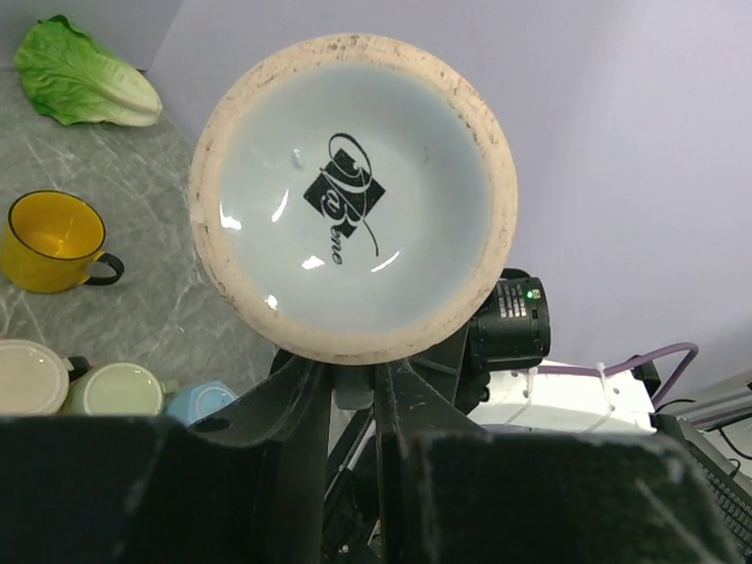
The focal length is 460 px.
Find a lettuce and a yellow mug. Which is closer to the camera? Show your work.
Lettuce: at (76, 82), depth ≈ 62.0 cm
Yellow mug: at (53, 235), depth ≈ 53.9 cm
Depths: 53.9 < 62.0
Closer: yellow mug
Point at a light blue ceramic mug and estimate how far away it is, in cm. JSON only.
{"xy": [200, 400], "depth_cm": 47.2}
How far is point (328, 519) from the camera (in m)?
0.63
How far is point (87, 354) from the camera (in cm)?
52.5
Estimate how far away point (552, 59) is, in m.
0.60
